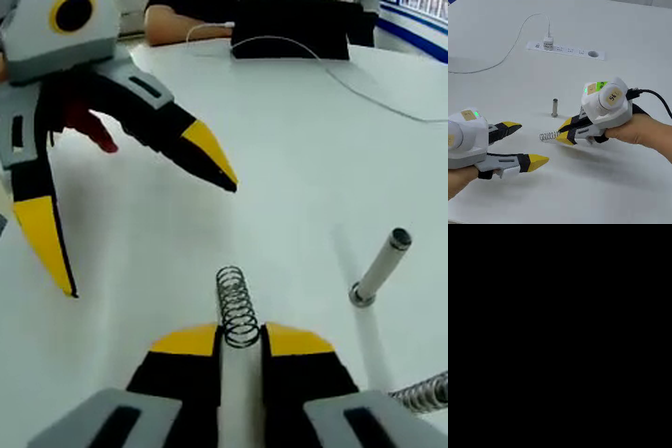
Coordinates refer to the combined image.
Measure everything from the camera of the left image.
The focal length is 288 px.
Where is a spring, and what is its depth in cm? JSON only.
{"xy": [237, 309], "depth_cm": 14.4}
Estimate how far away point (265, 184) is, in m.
0.229
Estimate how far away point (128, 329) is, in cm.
13.9
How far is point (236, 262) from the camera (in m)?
0.176
